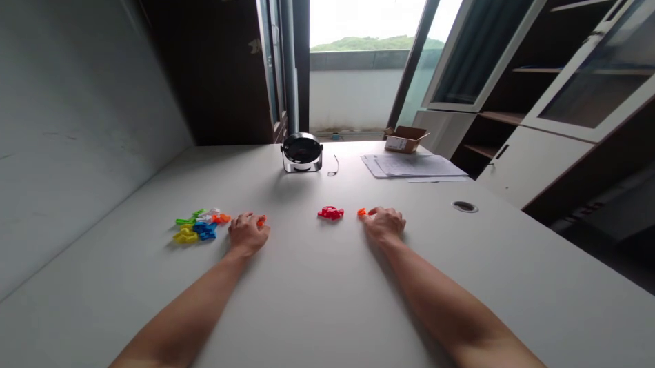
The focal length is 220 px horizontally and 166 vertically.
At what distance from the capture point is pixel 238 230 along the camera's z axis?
466 millimetres

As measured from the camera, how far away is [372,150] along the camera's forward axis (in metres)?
1.102

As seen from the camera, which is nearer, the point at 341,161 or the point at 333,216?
the point at 333,216

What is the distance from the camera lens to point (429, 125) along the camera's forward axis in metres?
2.050

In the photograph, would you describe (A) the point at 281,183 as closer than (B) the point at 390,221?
No

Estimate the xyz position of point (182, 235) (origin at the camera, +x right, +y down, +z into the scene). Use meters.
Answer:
(-0.359, 0.168, 0.479)

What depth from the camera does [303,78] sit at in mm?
1858

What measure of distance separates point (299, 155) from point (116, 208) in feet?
2.064

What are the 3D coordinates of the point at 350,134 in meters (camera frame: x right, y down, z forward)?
(0.315, -0.930, 3.245)

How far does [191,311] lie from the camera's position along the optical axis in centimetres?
28.0

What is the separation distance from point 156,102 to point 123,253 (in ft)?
2.655

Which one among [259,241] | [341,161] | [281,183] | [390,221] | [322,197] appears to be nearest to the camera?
[259,241]

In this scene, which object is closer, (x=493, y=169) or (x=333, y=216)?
(x=333, y=216)

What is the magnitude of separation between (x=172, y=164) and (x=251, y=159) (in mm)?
345

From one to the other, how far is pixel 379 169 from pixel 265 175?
451mm

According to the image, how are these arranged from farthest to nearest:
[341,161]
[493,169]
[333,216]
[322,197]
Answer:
1. [493,169]
2. [341,161]
3. [322,197]
4. [333,216]

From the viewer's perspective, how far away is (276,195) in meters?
0.696

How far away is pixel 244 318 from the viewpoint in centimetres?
33.1

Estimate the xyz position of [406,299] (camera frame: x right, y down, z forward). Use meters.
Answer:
(0.137, 0.267, 0.372)

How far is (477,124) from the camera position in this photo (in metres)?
3.431

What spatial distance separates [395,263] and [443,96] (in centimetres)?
207.9

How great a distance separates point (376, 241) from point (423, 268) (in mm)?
115

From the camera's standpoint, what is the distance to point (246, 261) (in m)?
0.403
